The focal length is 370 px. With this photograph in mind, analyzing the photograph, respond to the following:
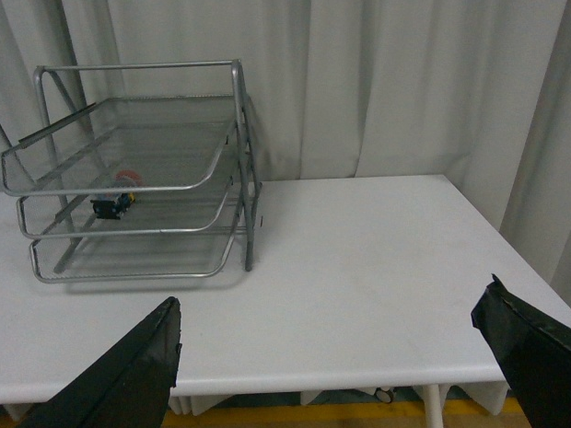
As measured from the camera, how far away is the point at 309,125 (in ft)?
2.363

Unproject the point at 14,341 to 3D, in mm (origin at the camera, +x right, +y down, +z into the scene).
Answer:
(-325, 152, 434)

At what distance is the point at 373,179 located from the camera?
0.772 meters

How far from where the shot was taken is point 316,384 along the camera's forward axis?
0.376 meters

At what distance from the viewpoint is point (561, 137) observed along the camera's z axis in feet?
2.221

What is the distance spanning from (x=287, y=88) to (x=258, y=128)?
96 mm

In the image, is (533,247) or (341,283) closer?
(341,283)

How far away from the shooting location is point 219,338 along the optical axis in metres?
0.429

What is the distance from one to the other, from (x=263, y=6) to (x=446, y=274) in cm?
51.3

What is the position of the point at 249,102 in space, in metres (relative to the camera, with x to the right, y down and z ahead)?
(-0.069, -0.210, 0.692)

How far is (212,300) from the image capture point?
19.03 inches

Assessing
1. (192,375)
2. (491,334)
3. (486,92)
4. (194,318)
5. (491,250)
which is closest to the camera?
(491,334)

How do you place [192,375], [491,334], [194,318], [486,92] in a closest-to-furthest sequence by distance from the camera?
1. [491,334]
2. [192,375]
3. [194,318]
4. [486,92]

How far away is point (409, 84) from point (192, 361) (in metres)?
0.590

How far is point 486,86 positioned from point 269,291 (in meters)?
0.545

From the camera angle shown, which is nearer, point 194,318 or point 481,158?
point 194,318

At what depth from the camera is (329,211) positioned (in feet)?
2.187

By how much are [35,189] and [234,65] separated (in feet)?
0.940

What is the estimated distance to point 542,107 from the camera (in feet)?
2.205

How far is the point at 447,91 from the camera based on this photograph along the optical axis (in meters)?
0.684

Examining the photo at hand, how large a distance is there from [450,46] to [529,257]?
47.5 centimetres

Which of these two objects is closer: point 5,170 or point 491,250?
point 5,170

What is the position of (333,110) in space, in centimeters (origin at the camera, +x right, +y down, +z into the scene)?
(9.3, -19.8, 70.5)
